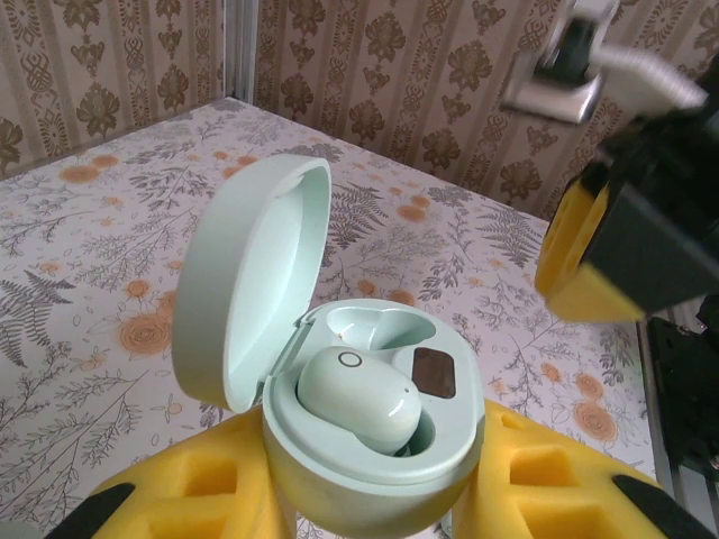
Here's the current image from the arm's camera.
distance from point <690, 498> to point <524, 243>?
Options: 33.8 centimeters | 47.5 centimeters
33.8 centimeters
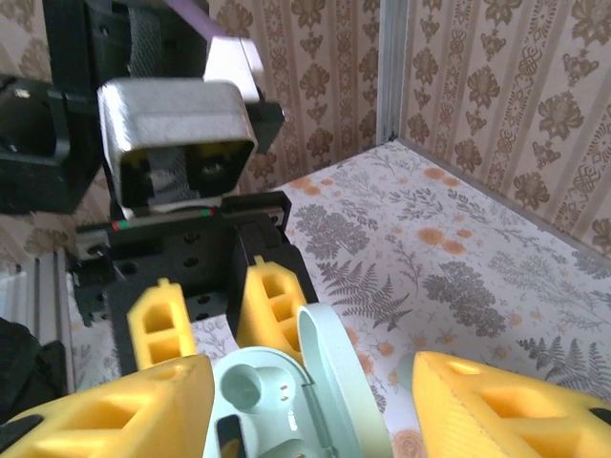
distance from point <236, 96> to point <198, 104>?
1.3 centimeters
